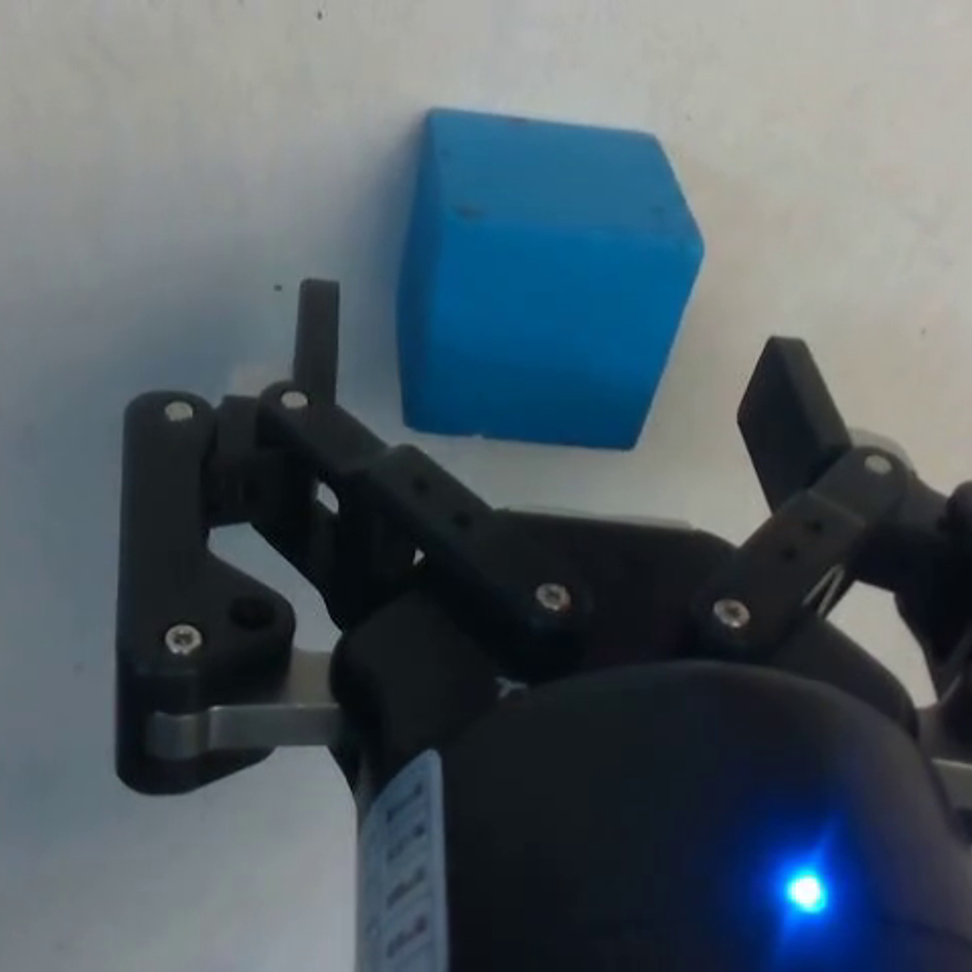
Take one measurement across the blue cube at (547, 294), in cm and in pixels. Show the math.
Real size ≈ 6.8 cm
Edge pixels: (530, 441), (568, 123)
Size in the image = √((568 − 530)² + (441 − 123)²) = 320 px
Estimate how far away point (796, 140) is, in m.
0.271
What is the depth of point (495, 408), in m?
0.251
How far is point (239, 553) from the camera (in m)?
0.354
